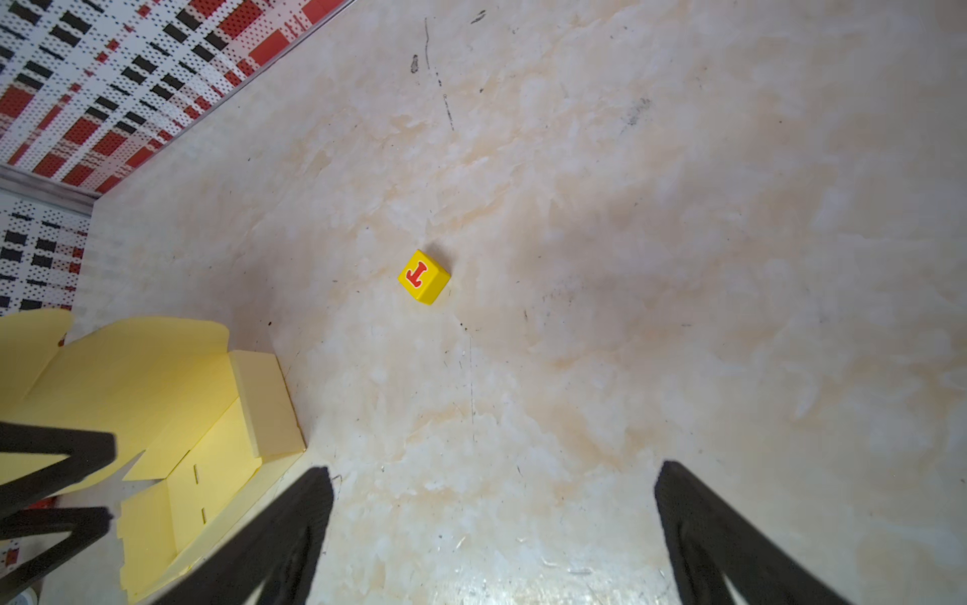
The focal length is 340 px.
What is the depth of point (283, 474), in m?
0.30
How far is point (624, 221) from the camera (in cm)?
22.7
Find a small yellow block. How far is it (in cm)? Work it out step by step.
Pixel: (424, 278)
Opposite edges: (406, 266), (440, 291)
Size in pixels = sqrt((440 - 406)^2 + (291 - 266)^2) = 42 px
Physical size ≈ 3.3 cm
Depth = focal length * physical size / size in pixels = 340 * 3.3 / 42 = 26.7 cm
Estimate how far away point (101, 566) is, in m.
0.39
